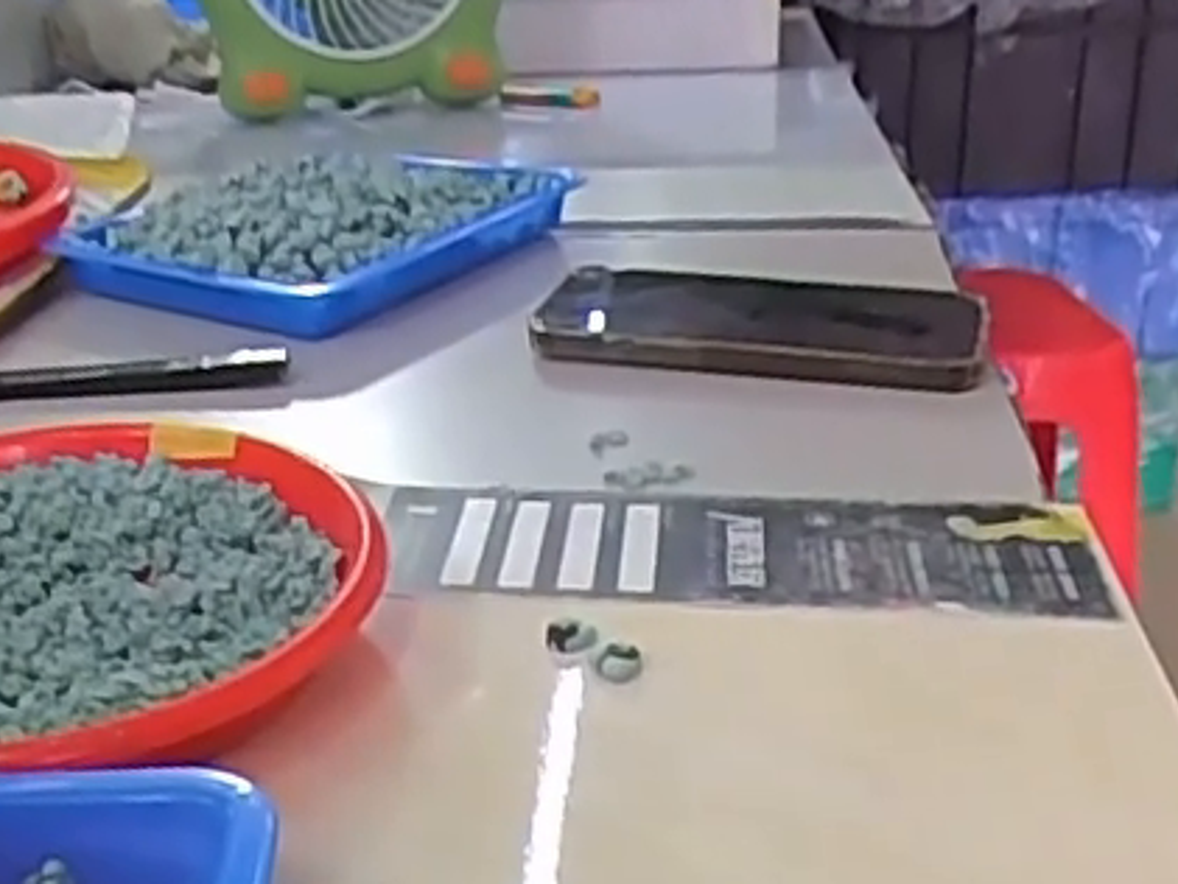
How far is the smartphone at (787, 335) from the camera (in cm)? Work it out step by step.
Edge pixels: (533, 312), (989, 344)
Physical span across the view ≈ 17.5 cm
Span in pixels = √((989 - 533)² + (344 - 312)²) = 457 px
Focal length ≈ 1550 px
Distance from the camera = focal length · physical span / span in pixels = 1550 · 17.5 / 457 = 59.4 cm
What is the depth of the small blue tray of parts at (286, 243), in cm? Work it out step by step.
Edge pixels: (56, 247), (580, 183)
Physical span across the view ≈ 24.2 cm
Span in pixels = √((580 - 56)² + (247 - 183)²) = 528 px
Distance from the camera = focal length · physical span / span in pixels = 1550 · 24.2 / 528 = 71.0 cm
